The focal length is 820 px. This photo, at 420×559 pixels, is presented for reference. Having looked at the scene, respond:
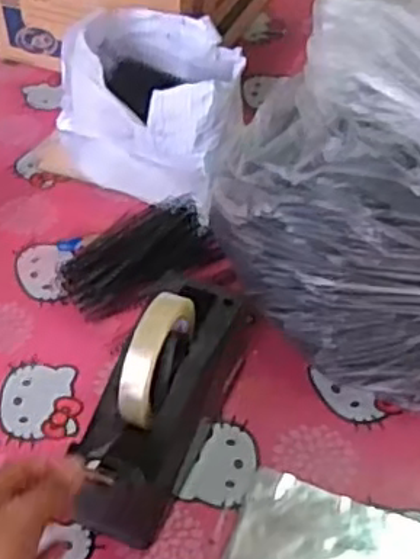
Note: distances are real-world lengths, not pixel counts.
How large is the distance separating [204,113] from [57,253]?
0.211 m

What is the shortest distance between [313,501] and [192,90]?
427 millimetres

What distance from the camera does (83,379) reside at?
0.739 metres

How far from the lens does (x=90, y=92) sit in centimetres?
89.7

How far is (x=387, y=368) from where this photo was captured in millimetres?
696

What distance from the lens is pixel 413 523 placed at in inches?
25.53

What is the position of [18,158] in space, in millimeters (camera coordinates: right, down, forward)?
(-229, -144, 967)

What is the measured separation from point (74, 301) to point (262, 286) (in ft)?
0.613

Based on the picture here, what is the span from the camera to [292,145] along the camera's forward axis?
2.177 feet

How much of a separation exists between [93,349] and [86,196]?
218mm

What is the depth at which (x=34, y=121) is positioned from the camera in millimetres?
1020

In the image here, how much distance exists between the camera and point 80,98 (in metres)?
0.919

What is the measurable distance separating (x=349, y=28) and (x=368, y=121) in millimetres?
86

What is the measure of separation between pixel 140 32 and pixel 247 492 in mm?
566

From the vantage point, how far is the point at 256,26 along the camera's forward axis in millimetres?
1152

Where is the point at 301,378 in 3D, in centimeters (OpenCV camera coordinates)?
(8.0, 8.7, 73.1)

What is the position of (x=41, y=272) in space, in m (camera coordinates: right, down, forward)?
(-0.173, -0.008, 0.833)

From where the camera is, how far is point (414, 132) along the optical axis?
24.11 inches
